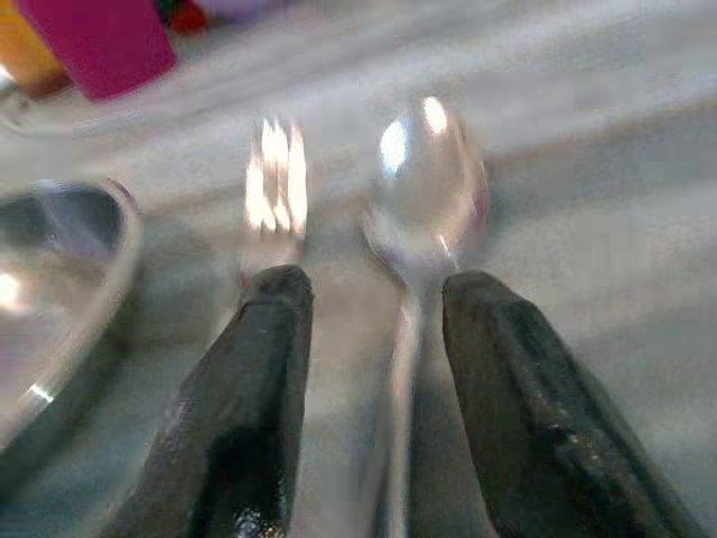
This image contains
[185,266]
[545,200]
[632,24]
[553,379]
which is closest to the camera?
[553,379]

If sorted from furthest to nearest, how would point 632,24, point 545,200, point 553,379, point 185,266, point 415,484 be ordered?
point 632,24, point 185,266, point 545,200, point 415,484, point 553,379

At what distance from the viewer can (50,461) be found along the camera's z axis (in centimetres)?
11.9

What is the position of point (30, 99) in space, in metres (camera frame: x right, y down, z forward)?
(-0.314, -0.156, 0.437)

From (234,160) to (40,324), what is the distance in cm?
10.4

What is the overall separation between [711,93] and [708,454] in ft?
0.417

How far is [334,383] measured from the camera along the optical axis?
4.48 inches

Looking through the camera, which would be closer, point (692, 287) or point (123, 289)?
point (692, 287)

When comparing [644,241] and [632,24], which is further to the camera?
[632,24]

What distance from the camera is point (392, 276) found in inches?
5.43

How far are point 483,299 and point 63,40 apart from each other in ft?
1.248

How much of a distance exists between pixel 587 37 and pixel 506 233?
132 mm

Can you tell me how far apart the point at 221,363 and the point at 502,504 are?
0.162 feet

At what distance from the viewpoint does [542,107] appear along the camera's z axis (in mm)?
174

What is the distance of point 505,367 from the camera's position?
0.067 meters

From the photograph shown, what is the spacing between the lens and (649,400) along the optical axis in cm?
8.9

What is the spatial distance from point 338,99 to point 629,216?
15.5 cm

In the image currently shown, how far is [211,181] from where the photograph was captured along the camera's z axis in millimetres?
207

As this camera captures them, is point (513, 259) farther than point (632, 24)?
No

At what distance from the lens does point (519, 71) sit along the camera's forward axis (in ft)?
0.656

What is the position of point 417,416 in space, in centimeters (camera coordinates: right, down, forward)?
(1.3, 3.4, 10.0)

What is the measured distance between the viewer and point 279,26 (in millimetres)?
372

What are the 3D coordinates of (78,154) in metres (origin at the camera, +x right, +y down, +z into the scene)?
(-0.183, -0.071, 0.298)
